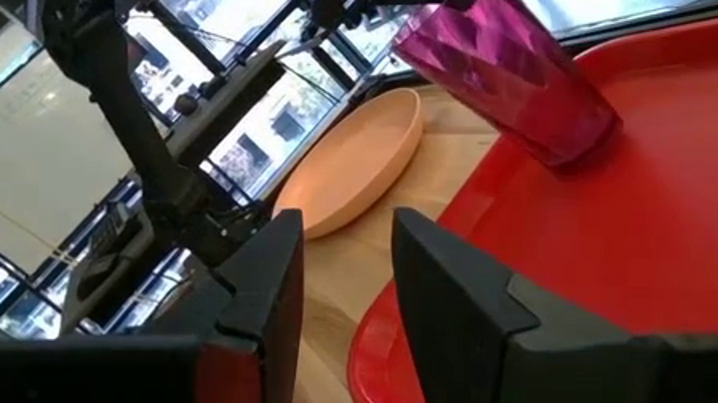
> Which way, left or right, should you tell someone standing in front of the camera and facing it to turn so the cup is straight ahead?
left
> If the gripper's lateral error is its position minus the cup's, with rightward positive in the camera view, is that error negative or positive?
negative
